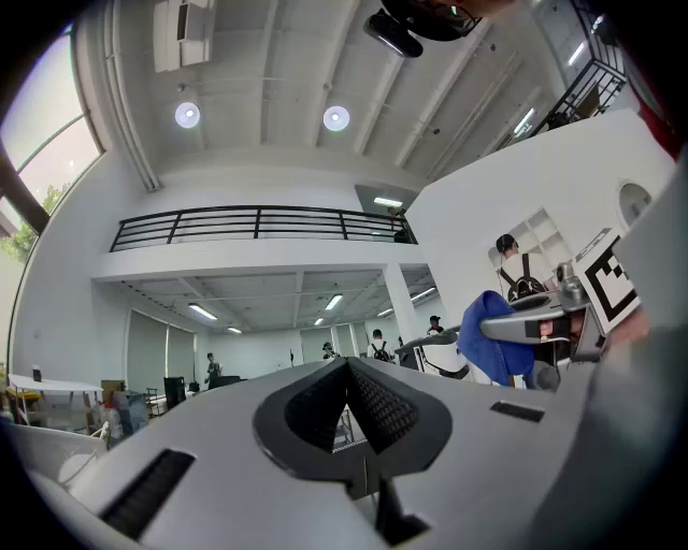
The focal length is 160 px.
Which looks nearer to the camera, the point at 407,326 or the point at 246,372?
the point at 407,326

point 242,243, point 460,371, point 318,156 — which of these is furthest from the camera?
point 318,156

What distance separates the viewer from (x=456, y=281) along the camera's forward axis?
8.217 feet

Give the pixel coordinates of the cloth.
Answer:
(495, 356)

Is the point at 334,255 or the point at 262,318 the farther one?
the point at 262,318

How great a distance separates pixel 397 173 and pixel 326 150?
237.8 cm

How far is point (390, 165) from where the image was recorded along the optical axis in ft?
15.726

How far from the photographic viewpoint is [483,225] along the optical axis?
1995 millimetres

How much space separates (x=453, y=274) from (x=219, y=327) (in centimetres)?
666.1

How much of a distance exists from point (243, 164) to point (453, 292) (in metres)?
5.159

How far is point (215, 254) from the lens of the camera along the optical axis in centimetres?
190.1

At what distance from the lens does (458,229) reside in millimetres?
2403

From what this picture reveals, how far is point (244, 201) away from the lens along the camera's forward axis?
2.735 m

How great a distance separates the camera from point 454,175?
2316mm

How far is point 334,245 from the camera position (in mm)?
2542

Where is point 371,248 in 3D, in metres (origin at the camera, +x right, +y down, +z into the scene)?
(0.467, -0.470, 2.750)

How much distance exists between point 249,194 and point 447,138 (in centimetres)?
628.7

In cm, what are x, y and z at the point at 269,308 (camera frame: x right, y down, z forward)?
(-218.0, 96.2, 443.2)
